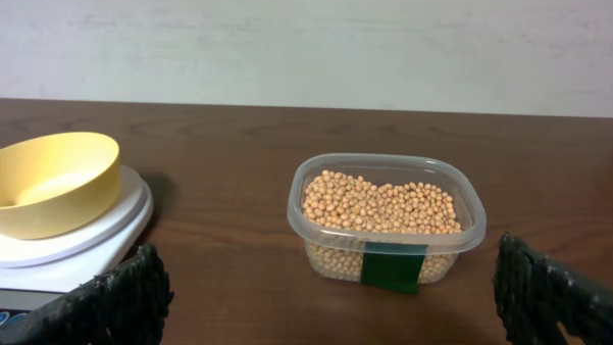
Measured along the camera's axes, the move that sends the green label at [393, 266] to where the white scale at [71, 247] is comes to 0.271 meters left, 0.012 meters up and 0.010 meters forward.
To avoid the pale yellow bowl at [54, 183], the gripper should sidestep right.
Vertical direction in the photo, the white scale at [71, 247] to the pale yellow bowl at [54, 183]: up.
